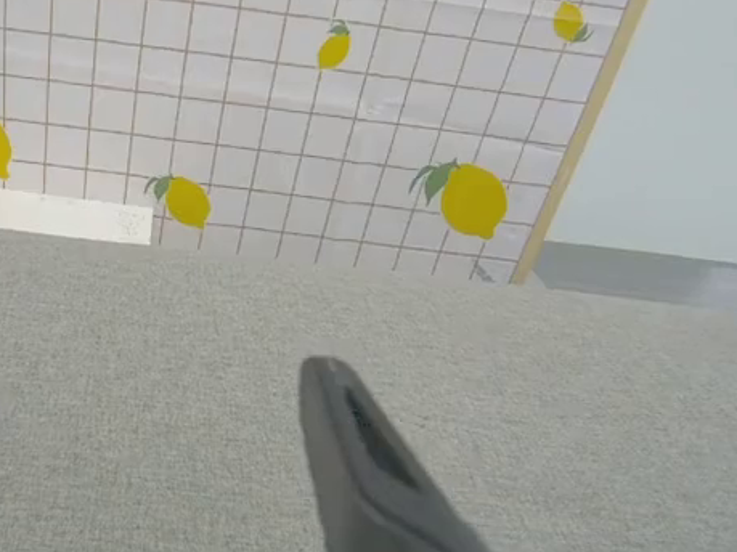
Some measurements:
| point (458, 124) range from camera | 96.3 centimeters |
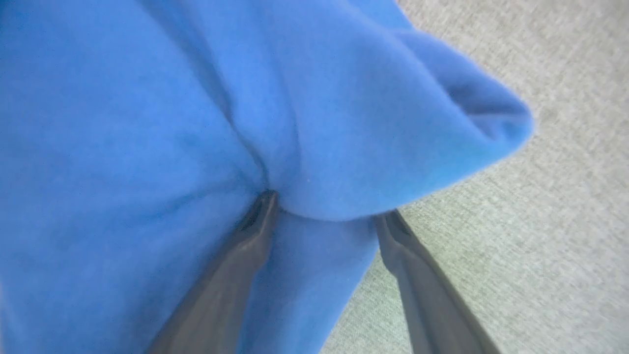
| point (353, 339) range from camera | 10.7 centimeters |
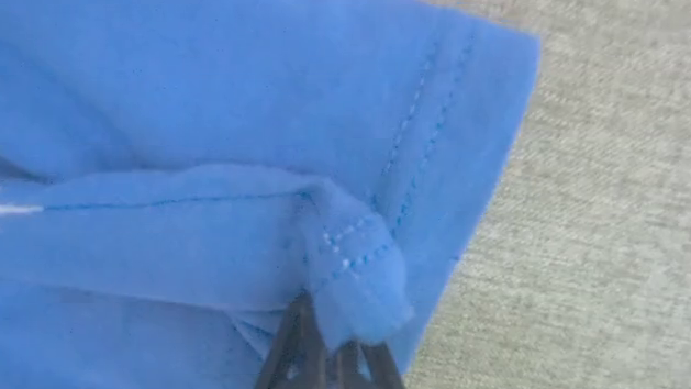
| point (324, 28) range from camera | 8.9 centimeters |
